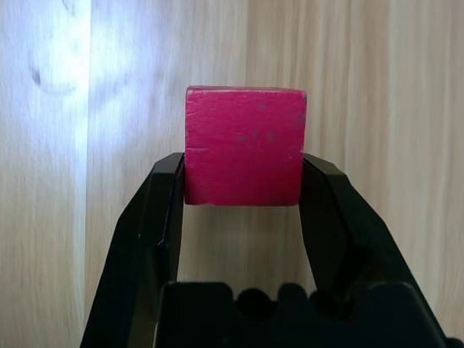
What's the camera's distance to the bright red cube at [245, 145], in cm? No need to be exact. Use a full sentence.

The camera sees the bright red cube at [245, 145] at a depth of 11 cm.

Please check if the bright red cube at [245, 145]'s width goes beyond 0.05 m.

no

